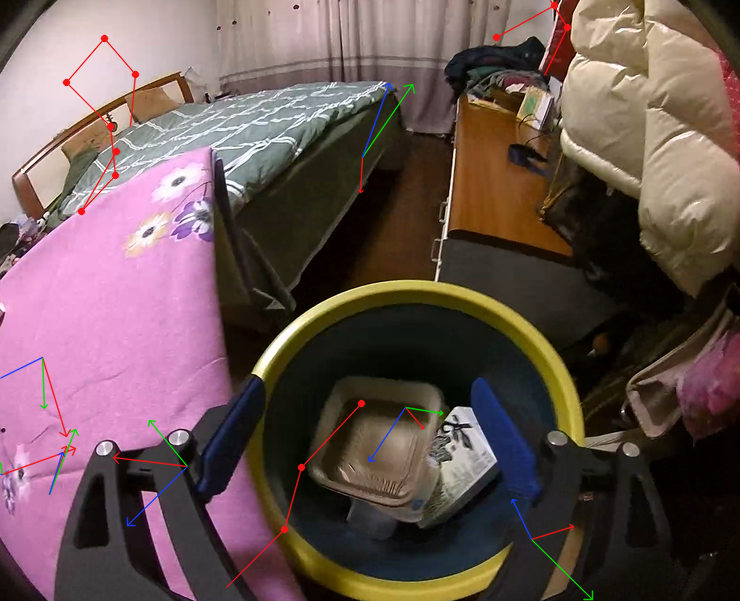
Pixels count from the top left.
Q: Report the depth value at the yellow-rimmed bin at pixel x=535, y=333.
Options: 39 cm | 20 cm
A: 20 cm
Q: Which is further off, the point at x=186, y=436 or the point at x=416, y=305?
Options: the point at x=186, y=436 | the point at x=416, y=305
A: the point at x=416, y=305
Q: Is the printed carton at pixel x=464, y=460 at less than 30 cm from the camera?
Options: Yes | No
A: Yes
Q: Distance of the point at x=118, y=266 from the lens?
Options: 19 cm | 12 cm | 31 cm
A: 19 cm
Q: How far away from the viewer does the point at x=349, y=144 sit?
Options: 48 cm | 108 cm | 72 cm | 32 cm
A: 108 cm
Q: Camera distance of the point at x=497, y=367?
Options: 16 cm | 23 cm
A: 23 cm
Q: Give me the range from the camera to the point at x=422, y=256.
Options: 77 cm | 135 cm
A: 135 cm
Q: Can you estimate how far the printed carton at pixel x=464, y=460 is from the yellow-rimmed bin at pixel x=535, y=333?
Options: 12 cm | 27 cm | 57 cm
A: 12 cm
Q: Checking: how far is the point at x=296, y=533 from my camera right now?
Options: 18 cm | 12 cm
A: 12 cm
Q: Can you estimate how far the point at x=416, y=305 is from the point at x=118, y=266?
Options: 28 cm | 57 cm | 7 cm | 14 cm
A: 28 cm
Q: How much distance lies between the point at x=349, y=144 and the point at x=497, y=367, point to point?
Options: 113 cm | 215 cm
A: 113 cm
